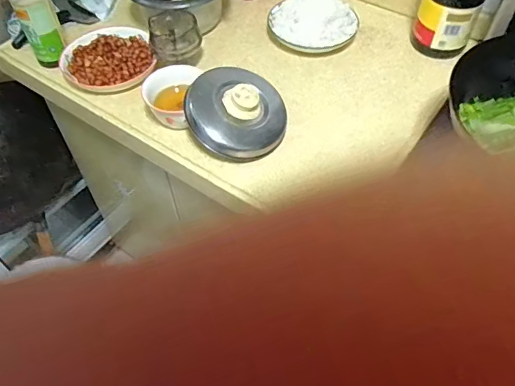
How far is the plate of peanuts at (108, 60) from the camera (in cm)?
84.5
